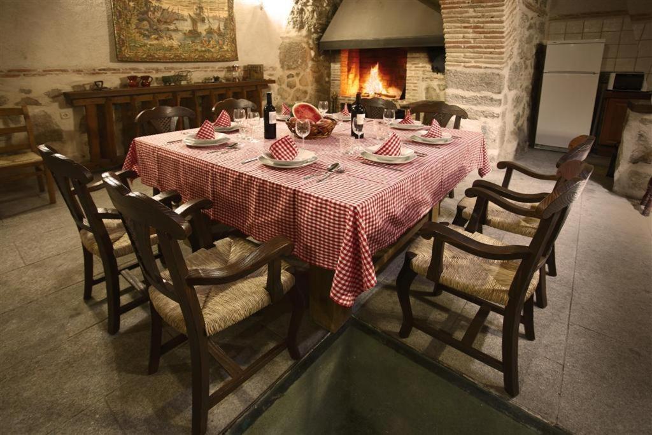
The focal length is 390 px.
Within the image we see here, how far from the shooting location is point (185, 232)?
102cm

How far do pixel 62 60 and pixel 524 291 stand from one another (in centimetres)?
456

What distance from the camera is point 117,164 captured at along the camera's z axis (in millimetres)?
4305

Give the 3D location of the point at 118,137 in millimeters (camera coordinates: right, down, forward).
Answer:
(-2383, -912, 4504)

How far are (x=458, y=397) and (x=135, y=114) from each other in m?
4.06

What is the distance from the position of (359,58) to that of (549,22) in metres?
2.80

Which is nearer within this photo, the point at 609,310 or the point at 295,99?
the point at 609,310

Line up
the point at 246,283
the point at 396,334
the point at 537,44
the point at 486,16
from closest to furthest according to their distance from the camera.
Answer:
the point at 246,283 < the point at 396,334 < the point at 486,16 < the point at 537,44

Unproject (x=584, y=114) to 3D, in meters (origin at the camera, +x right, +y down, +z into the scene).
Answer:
(3.40, -1.35, 5.16)

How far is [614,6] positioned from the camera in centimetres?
518

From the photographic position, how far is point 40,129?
3914 mm

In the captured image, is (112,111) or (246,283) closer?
(246,283)

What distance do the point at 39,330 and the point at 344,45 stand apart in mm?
5503

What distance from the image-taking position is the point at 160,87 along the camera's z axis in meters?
4.38

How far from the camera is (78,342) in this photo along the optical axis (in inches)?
70.4

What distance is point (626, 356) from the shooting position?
173cm

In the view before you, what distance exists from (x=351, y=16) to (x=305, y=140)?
15.2 feet

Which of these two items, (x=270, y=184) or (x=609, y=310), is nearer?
(x=270, y=184)

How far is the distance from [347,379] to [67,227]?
95.8 inches

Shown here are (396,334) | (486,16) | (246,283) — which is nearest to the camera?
(246,283)

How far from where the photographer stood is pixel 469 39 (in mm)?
4285

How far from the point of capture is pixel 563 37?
18.4 ft

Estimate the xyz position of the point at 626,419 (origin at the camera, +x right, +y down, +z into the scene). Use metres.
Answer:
(1.11, 0.74, 1.44)
